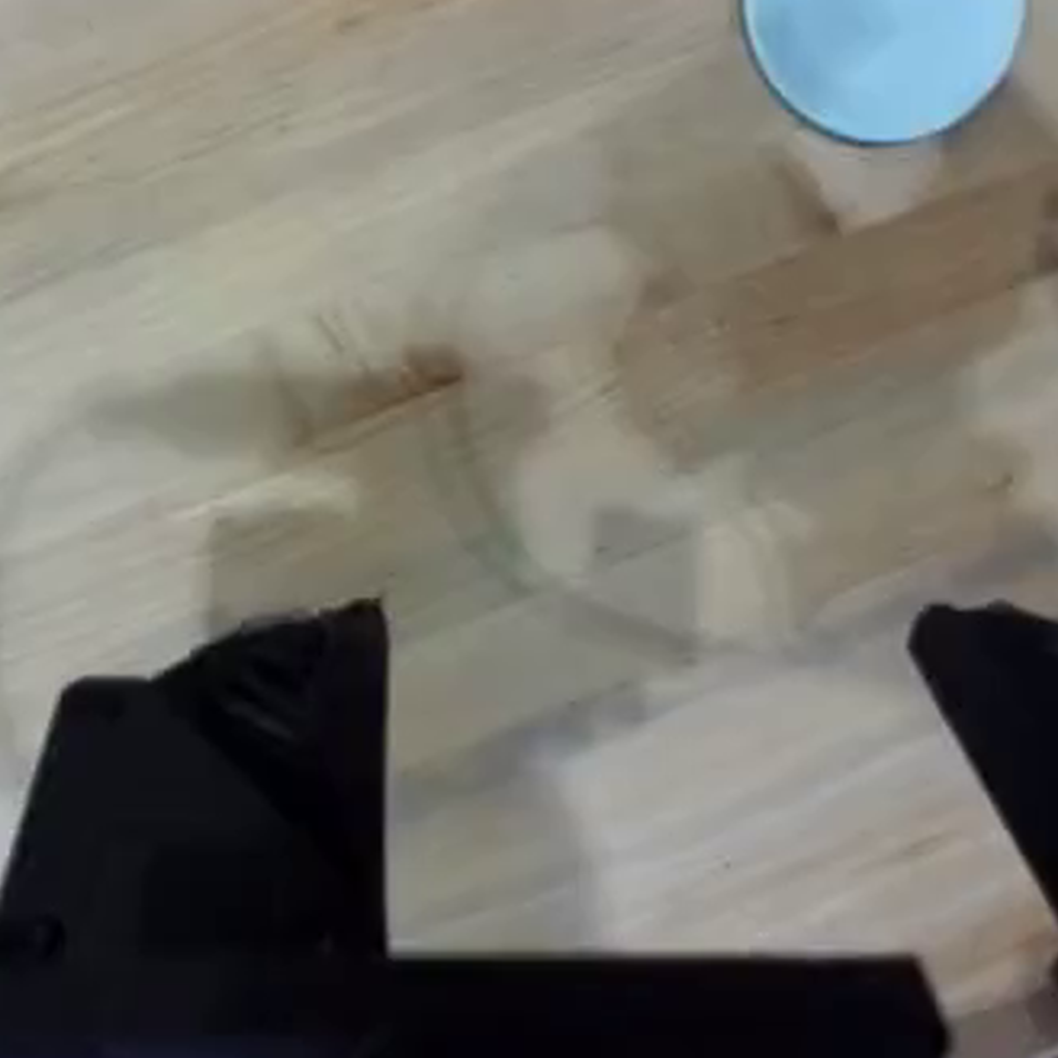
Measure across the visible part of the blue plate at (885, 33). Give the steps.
Physical span ≈ 10.7 cm
Opposite edges: (754, 49), (1014, 49)
Span in the image = 1014 - 754 = 260 px
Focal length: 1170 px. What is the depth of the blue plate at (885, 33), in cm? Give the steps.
Depth = focal length × physical span / span in the image = 1170 × 10.7 / 260 = 48.1 cm
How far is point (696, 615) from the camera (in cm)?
47.9
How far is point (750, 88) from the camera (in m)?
0.47
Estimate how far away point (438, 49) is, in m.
0.46
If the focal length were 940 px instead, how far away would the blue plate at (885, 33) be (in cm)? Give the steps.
Depth = focal length × physical span / span in the image = 940 × 10.7 / 260 = 38.7 cm
